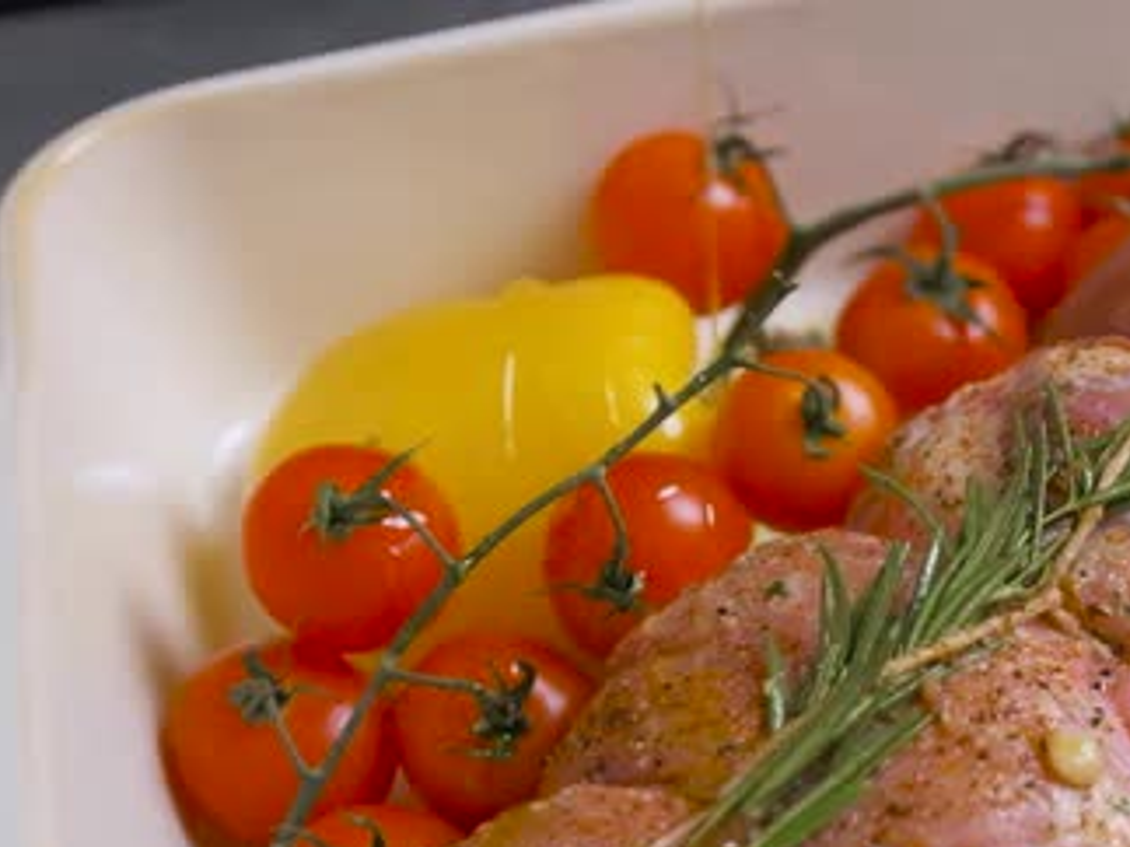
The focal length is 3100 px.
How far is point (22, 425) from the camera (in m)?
0.37
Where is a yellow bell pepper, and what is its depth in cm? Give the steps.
Pixel: (502, 411)
Edges: (257, 474), (690, 351)
Apparent size = √((690 - 257)² + (474 - 351)²) = 450 px
Physical size ≈ 6.1 cm
Distance from the camera = focal length × physical size / apparent size = 3100 × 6.1 / 450 = 42.0 cm
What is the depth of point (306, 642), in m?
0.38
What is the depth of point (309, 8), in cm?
55.2
